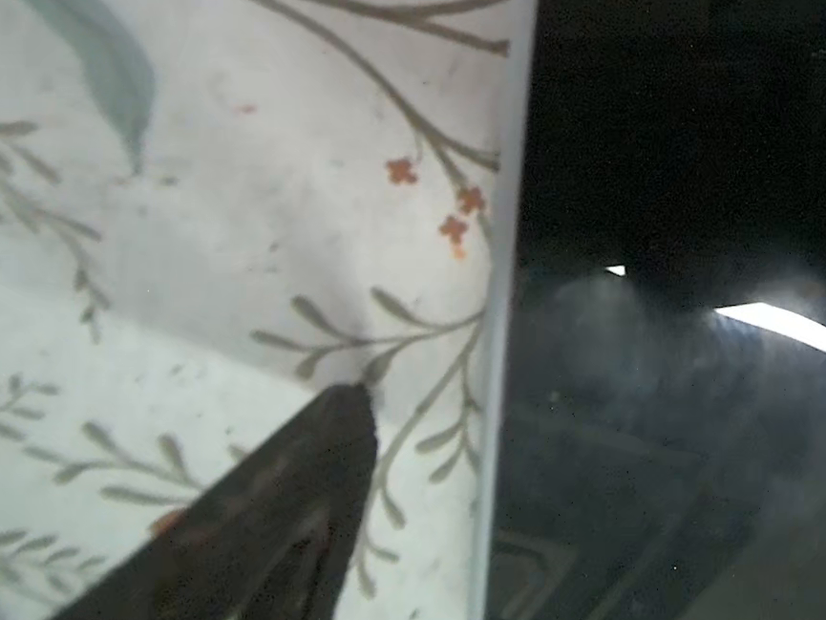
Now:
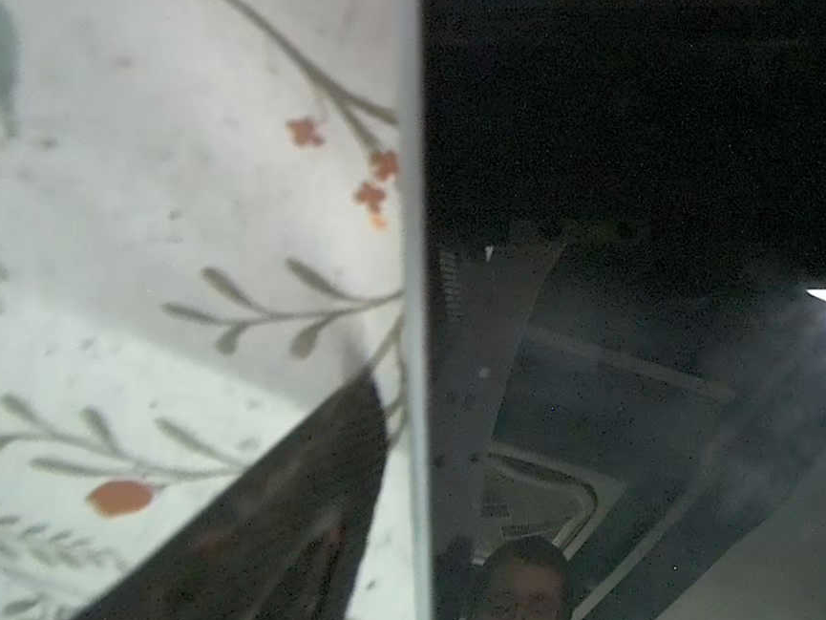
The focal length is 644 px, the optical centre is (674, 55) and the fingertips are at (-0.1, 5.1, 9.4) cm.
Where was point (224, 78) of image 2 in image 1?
[335, 123]
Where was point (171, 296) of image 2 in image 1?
[260, 324]
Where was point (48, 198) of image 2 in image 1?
[160, 231]
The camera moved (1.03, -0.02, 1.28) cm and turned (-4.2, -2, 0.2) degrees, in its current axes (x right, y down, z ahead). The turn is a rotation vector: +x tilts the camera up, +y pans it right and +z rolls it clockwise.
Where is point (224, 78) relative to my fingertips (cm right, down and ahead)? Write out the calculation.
Same point in image 1: (335, 123)
Lens distortion: small
Without the rotation = (335, 123) rotated by (4.2, 2, -0.2) degrees = (365, 76)
Shift in x = 365 - 224 = 141 px
Pixels from centre = 365 - 674 = -309 px
Depth = (focal length * move right - pixels from centre * move ahead) / shift = (644 * 1.03 - (-309) * 1.28) / 141 = (663.32 - (-395.52)) / 141 = 1058.84 / 141 = 7.5 cm
Right of the camera = (x - centre x) * depth / focal length = (224 - 674) * 7.5 / 644 = -5.2 cm
Down from the camera = (y - centre y) * depth / focal length = (78 - 55) * 7.5 / 644 = 0.3 cm
From the fingertips = (right, down, depth) - fingertips = (-5.2, 0.3, 7.5) - (-0.1, 5.1, 9.4) = (-5.1, -4.8, -1.9) cm
Between the fingers? no
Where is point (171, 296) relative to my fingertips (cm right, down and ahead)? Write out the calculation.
Same point in image 1: (260, 324)
Lens distortion: small
Without the rotation = (260, 324) rotated by (4.2, 2, -0.2) degrees = (302, 266)
Shift in x = 302 - 171 = 131 px
Pixels from centre = 302 - 674 = -372 px
Depth = (focal length * move right - pixels from centre * move ahead) / shift = (644 * 1.03 - (-372) * 1.28) / 131 = (663.32 - (-476.16)) / 131 = 1139.48 / 131 = 8.7 cm
Right of the camera: about -6.8 cm
Down from the camera: about 3.1 cm
From the fingertips = (right, down, depth) - fingertips = (-6.8, 3.1, 8.7) - (-0.1, 5.1, 9.4) = (-6.7, -2.0, -0.7) cm
Between the fingers? no
